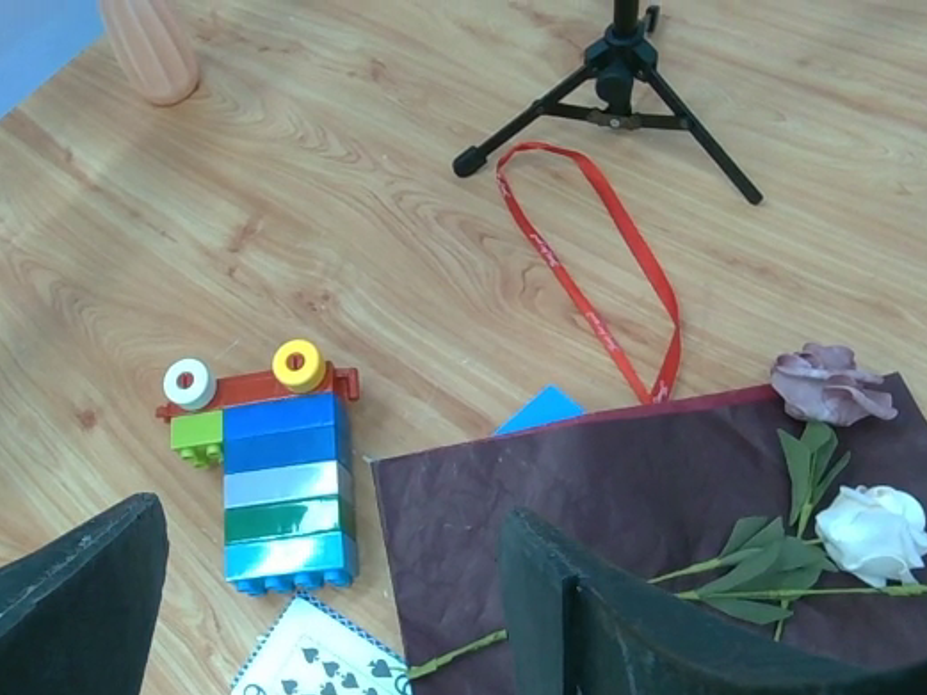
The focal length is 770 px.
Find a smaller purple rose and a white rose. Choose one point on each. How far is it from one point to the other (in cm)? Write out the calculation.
Smaller purple rose: pixel (819, 381), depth ~ 36.3 cm
White rose: pixel (872, 525), depth ~ 32.6 cm
Difference in the image plane ~ 6.4 cm
Depth difference = 36.3 - 32.6 = 3.7 cm
Distance = sqrt(difference in the image plane**2 + depth difference**2) = sqrt(6.4**2 + 3.7**2) = 7.4 cm
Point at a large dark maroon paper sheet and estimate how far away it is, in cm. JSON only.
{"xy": [636, 479], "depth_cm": 37.7}
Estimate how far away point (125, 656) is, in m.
0.12
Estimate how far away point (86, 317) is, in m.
0.55
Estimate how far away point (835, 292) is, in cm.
42.1
